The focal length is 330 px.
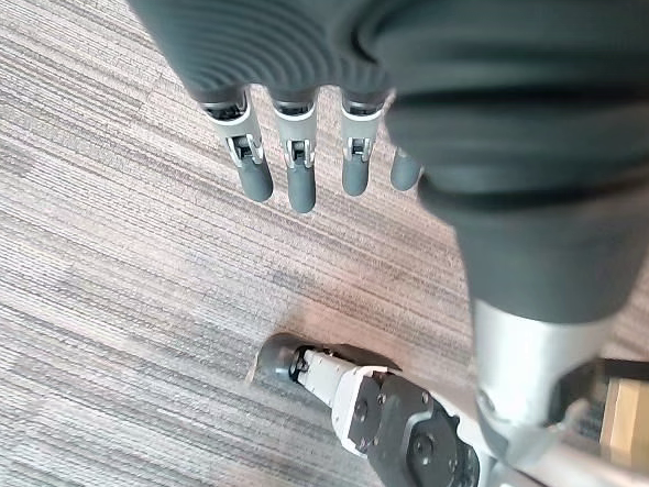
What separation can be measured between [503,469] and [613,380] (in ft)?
1.13

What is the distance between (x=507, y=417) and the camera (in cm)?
7.2

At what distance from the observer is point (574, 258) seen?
50 millimetres

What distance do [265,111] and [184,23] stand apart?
430mm

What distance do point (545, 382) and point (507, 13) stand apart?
6.2 cm

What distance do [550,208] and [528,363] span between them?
0.107ft

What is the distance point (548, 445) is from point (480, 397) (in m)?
0.02

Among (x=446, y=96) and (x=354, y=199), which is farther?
(x=354, y=199)

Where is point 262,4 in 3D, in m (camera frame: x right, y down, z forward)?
(-0.011, -0.043, 0.061)

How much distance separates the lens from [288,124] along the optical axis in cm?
12.8

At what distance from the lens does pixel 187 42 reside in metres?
0.07

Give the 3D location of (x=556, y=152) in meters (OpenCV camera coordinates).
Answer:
(0.030, -0.012, 0.044)

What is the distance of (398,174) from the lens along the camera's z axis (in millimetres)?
149

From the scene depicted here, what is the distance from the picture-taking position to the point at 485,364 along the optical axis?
0.231ft

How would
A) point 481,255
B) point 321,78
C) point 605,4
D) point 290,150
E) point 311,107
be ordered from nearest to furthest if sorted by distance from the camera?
point 605,4
point 481,255
point 321,78
point 311,107
point 290,150

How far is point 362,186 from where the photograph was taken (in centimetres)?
17.4

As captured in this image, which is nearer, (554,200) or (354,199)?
(554,200)

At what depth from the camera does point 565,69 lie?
41 mm

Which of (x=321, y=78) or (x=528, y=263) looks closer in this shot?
(x=528, y=263)

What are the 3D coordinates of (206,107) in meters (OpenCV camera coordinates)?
(-0.037, -0.043, 0.106)

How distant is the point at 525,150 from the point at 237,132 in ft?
0.36

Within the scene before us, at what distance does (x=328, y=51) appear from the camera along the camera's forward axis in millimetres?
71

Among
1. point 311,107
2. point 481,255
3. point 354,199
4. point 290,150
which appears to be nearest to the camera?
point 481,255
